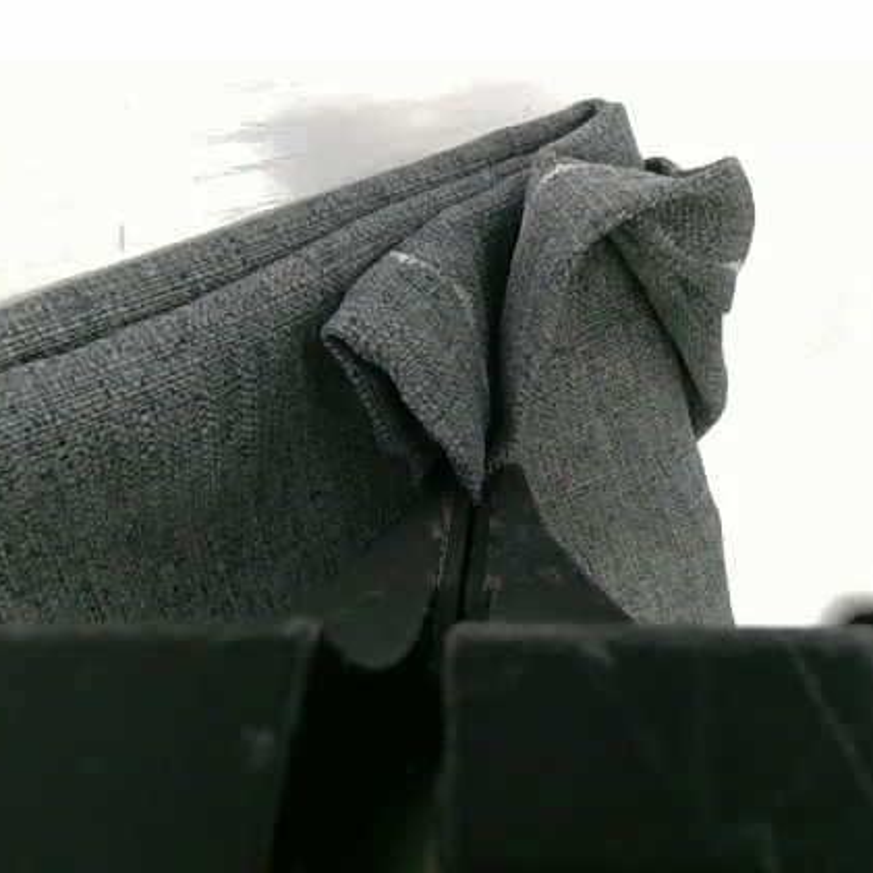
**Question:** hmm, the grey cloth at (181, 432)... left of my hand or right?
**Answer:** left

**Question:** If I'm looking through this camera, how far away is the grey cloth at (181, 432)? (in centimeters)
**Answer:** 11.9 cm

